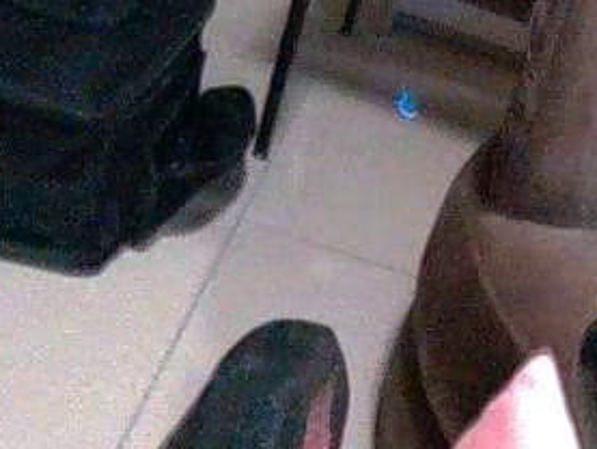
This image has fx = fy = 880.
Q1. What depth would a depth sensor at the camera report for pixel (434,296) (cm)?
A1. 83.5 centimetres

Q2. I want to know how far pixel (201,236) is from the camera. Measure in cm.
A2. 121.3 centimetres

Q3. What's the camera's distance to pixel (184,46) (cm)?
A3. 118.0 centimetres

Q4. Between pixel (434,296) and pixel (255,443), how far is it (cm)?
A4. 77.7 centimetres

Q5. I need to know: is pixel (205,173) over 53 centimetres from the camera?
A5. Yes

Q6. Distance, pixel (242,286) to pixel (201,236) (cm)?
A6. 10.4 centimetres

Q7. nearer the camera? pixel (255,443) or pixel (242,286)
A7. Pixel (255,443)

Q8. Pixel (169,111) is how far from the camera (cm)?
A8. 114.6 centimetres

